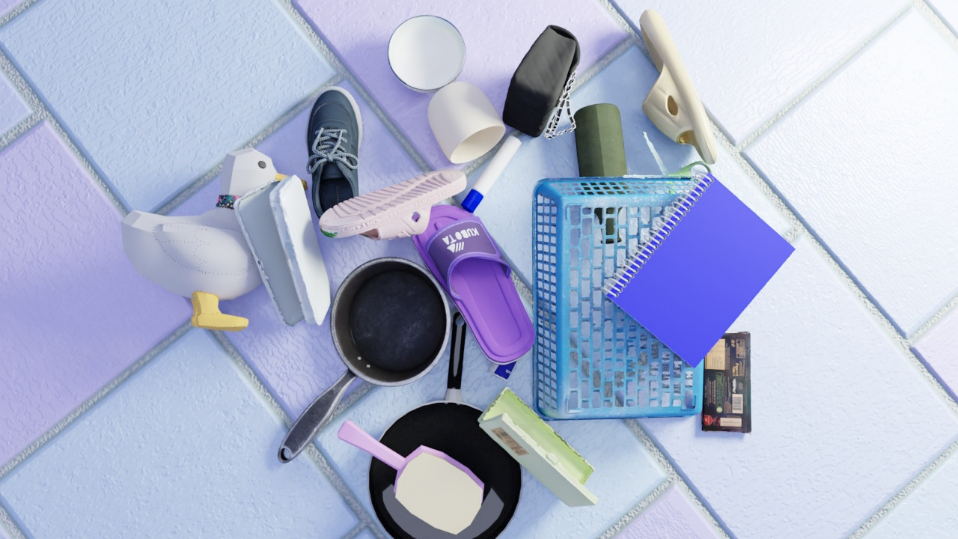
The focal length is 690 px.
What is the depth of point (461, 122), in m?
0.990
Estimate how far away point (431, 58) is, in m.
1.025
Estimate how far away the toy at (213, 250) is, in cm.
97.9
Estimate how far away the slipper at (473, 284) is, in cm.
99.0
